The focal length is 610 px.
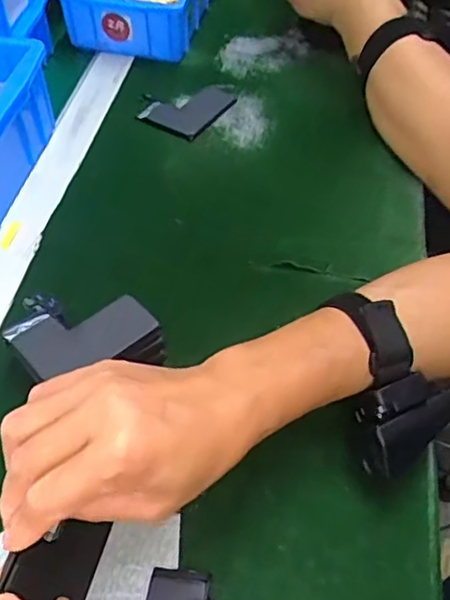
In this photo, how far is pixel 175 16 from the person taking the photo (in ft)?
2.007

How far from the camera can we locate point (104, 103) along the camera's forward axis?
0.616 metres

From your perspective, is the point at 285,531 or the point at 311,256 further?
the point at 311,256

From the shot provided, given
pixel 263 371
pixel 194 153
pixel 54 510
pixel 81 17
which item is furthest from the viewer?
pixel 81 17

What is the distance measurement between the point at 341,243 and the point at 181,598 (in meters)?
0.292

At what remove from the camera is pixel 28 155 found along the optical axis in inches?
21.38

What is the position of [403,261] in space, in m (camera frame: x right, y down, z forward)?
(0.140, -0.030, 0.473)

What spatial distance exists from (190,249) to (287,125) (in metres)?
0.184

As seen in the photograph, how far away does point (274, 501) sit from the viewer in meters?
0.351

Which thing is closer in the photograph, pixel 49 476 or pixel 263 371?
pixel 49 476

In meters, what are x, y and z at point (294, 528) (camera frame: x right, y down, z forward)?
(0.039, 0.130, 0.340)

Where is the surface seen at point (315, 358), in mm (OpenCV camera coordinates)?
(50, 32, 330)

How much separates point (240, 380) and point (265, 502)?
8.8 centimetres

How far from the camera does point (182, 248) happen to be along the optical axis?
48.0 centimetres

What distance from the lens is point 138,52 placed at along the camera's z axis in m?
0.663

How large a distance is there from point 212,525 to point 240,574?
0.102 ft

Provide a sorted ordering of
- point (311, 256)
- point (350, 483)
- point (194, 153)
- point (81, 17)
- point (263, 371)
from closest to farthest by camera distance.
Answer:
point (263, 371), point (350, 483), point (311, 256), point (194, 153), point (81, 17)

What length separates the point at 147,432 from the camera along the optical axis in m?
0.265

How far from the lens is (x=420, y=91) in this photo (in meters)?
0.529

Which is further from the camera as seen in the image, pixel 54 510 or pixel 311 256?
pixel 311 256

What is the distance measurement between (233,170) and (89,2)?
24.1cm

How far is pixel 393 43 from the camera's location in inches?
22.49

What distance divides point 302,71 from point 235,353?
1.444ft
